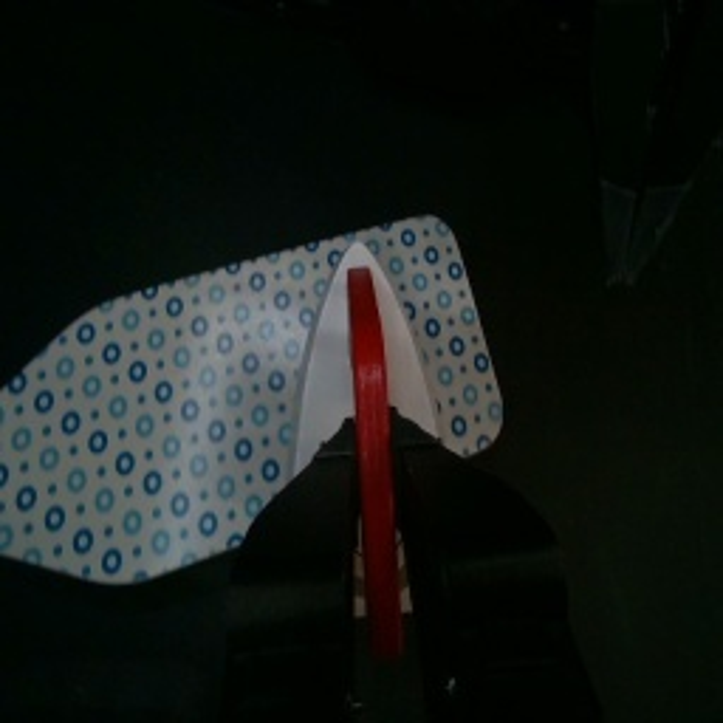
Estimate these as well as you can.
Point to the red strip. Answer in JSON. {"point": [368, 427]}
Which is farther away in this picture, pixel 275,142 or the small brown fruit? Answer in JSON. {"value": null}
